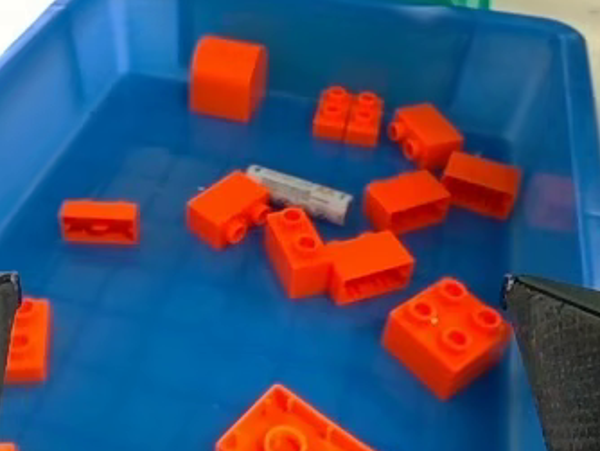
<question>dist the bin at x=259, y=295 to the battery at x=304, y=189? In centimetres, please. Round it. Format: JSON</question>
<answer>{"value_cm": 5}</answer>
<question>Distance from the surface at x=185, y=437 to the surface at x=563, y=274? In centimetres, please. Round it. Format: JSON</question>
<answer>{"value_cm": 13}</answer>
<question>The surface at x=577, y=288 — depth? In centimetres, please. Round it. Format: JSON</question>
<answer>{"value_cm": 10}</answer>
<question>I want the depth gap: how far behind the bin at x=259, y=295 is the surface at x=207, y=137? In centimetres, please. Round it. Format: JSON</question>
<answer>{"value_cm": 7}</answer>
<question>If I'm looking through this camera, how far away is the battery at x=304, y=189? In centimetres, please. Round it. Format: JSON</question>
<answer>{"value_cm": 30}</answer>
